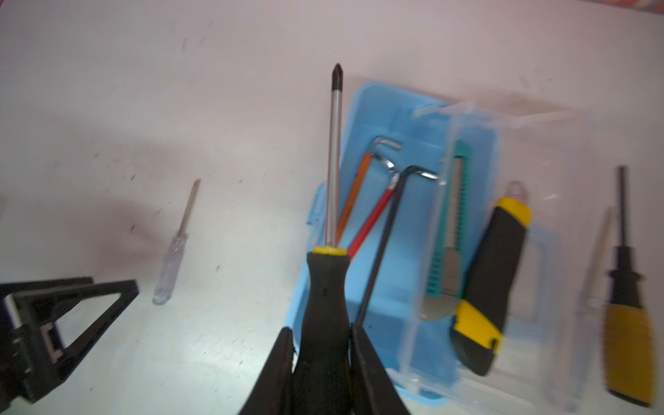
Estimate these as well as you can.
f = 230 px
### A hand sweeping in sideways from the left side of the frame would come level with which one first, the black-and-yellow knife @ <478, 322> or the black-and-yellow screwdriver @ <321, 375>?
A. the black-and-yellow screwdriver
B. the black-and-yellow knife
A. the black-and-yellow screwdriver

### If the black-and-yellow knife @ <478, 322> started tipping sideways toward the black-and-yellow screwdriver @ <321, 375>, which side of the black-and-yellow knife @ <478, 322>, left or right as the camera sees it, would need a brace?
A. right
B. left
B. left

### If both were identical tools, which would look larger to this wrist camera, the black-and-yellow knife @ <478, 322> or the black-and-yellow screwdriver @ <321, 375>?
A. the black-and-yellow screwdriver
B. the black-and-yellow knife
A. the black-and-yellow screwdriver

